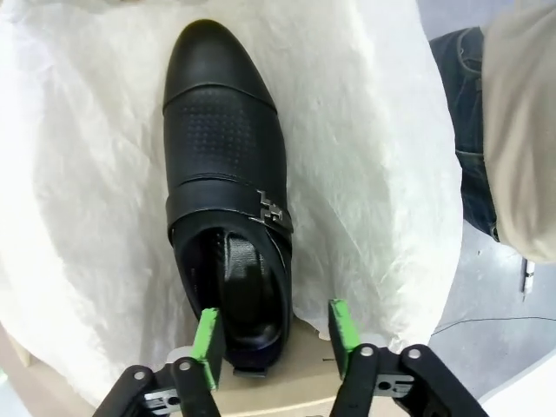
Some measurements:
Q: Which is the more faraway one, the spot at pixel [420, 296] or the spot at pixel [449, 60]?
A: The spot at pixel [449, 60].
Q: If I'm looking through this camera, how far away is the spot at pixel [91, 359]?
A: Approximately 0.173 m.
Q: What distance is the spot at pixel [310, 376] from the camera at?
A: Approximately 0.212 m.
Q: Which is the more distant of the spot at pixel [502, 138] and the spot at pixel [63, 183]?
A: The spot at pixel [502, 138].
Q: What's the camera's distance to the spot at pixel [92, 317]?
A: Approximately 0.172 m.
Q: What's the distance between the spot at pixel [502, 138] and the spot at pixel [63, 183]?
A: Approximately 0.422 m.
